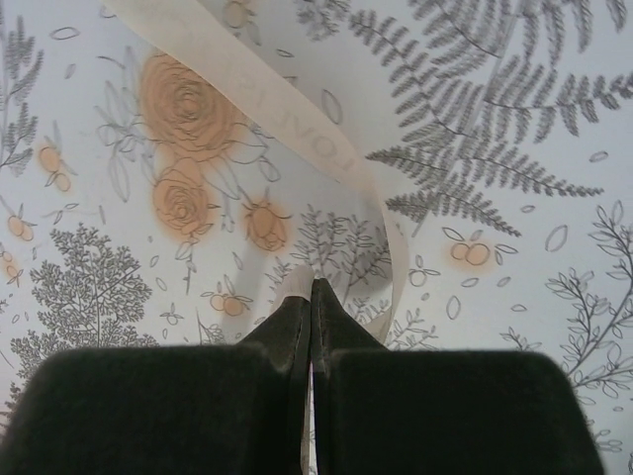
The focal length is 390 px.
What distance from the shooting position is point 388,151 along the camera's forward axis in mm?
140

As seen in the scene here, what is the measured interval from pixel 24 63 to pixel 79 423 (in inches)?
7.41

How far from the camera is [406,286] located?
157 mm

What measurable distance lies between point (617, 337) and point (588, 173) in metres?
0.065

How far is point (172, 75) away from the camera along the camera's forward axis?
0.148m

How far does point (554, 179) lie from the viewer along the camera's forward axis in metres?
0.130

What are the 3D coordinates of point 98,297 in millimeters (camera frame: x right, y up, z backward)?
(-115, -32, -201)

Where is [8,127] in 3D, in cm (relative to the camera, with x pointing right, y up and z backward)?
(-14.1, 4.9, -17.5)

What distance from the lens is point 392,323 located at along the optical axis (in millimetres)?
165

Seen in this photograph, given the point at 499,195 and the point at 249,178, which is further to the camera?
the point at 249,178

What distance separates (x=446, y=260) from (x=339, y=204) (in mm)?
46

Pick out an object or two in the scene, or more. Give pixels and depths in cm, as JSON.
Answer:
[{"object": "ribbon", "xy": [297, 124], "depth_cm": 14.4}]

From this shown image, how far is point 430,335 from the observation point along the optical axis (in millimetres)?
163

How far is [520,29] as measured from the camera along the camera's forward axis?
0.384 ft

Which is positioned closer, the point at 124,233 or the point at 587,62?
the point at 587,62

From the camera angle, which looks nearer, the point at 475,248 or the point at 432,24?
the point at 432,24

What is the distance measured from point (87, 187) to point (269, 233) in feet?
0.292

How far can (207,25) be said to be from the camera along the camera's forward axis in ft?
0.453
